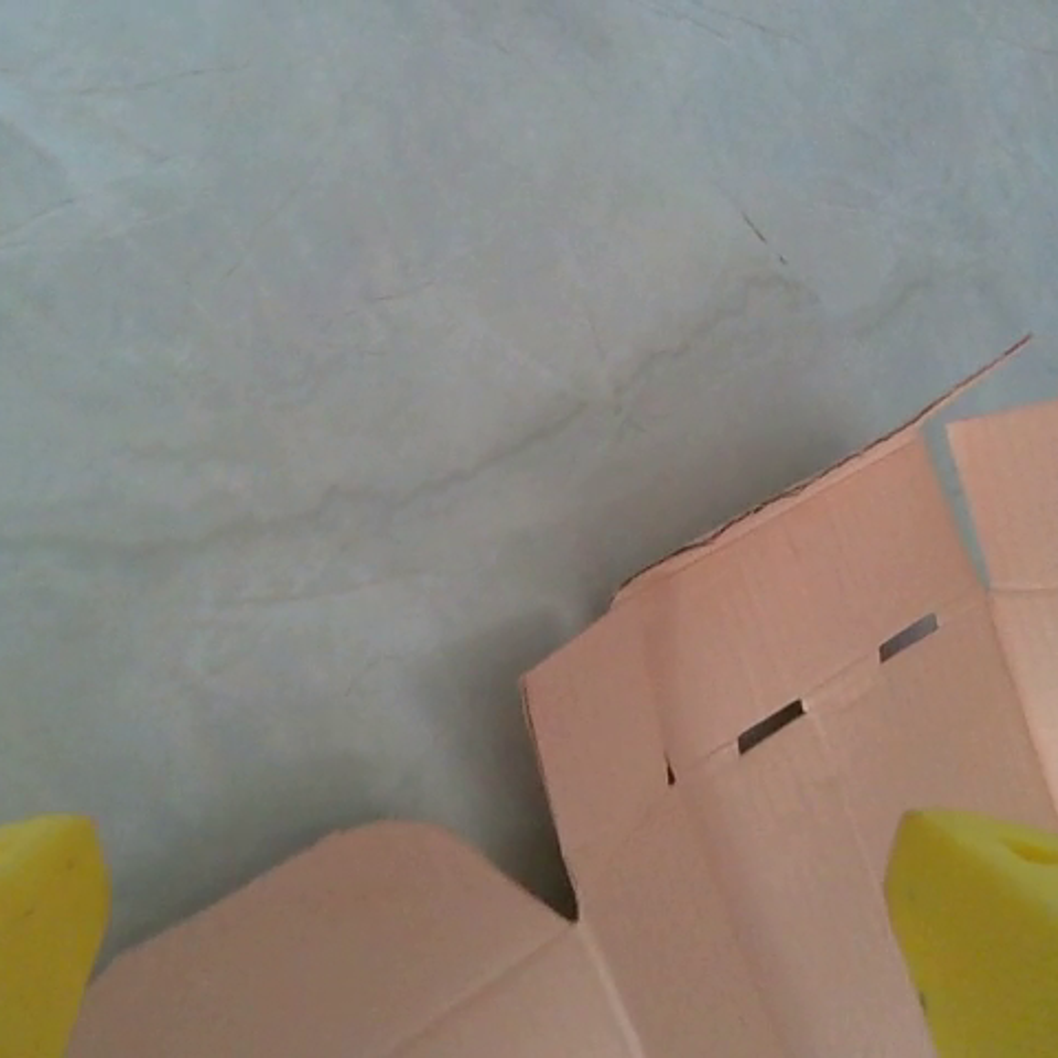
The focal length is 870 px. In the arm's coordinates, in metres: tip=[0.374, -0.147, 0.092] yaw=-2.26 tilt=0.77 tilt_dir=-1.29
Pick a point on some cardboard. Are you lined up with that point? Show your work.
Cardboard: pixel (816, 673)
Going straight down, the gripper lands at: (299, 785)
Error right in the picture ≈ 0.119 m
Error up in the picture ≈ 0.019 m
Picture right, in the arm's axes = (cos(yaw), sin(yaw)) = (cos(-2.26), sin(-2.26)) = (-0.636, -0.772)
Picture up, in the arm's axes = (-sin(yaw), cos(yaw)) = (0.772, -0.636)
Move = error right × picture right + error up × picture up = 0.119 × (-0.636, -0.772) + 0.019 × (0.772, -0.636) = (-0.061, -0.104) m
Goal = tip + move = (0.374, -0.147) + (-0.061, -0.104) = (0.313, -0.251) m
Length of the move = √((-0.061)² + (-0.104)²) = 0.121 m
Lined up (within 0.02 m)? 0.121 ≥ 0.02, so no
